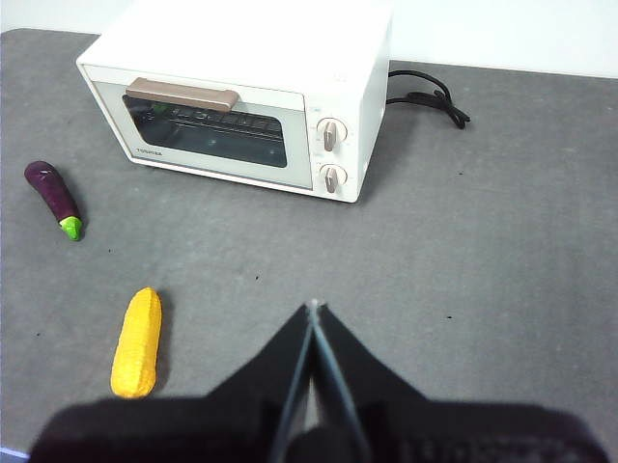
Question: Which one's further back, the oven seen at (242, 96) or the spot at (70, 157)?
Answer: the spot at (70, 157)

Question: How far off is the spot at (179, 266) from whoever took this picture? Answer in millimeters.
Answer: 590 mm

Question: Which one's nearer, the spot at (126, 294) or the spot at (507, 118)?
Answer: the spot at (126, 294)

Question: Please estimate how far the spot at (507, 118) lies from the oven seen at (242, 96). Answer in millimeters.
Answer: 474 mm

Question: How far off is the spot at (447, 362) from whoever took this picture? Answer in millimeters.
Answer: 501 mm

